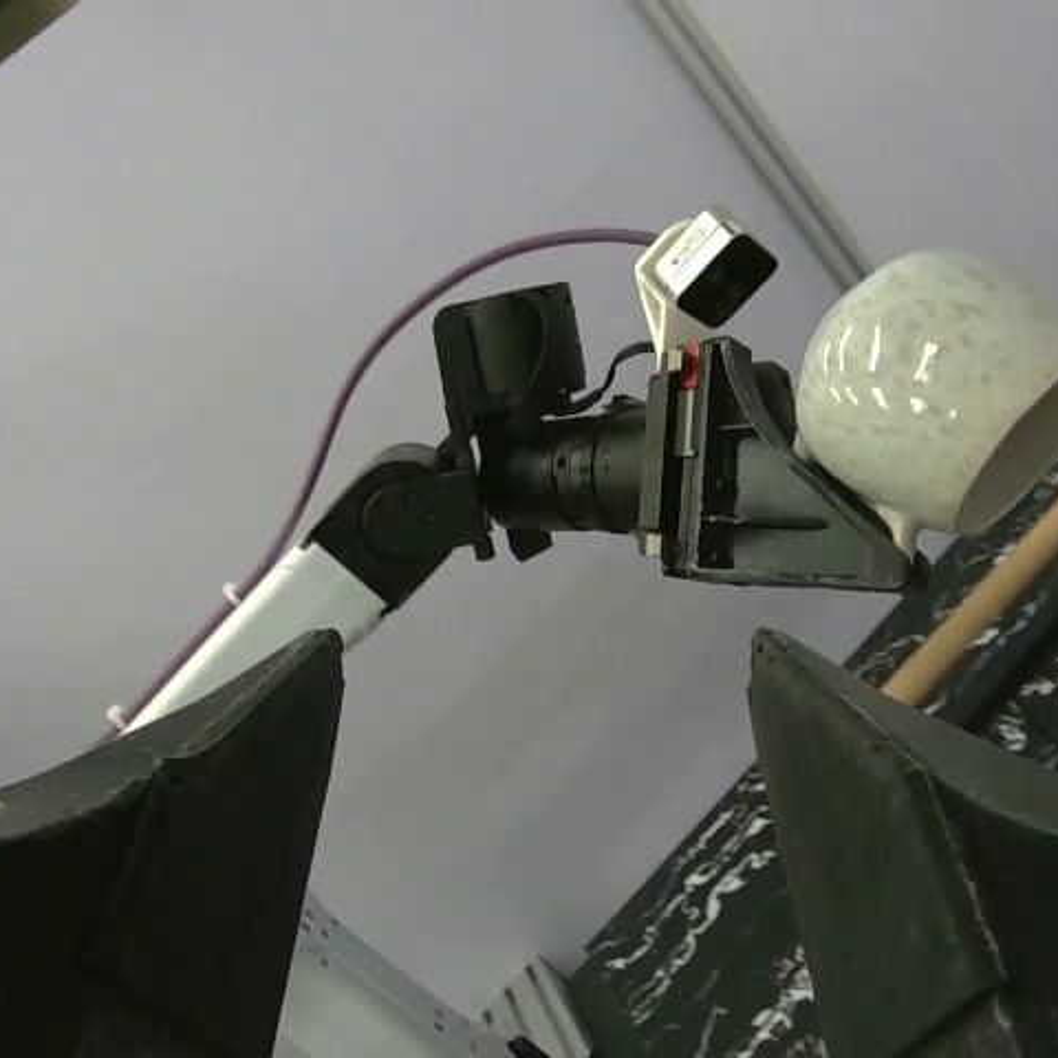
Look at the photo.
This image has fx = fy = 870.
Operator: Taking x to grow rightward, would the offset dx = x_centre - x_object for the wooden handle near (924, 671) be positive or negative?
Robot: negative
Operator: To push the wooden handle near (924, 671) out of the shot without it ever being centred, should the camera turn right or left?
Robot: left
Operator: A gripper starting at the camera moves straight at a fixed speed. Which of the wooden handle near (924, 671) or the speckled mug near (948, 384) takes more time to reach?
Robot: the wooden handle
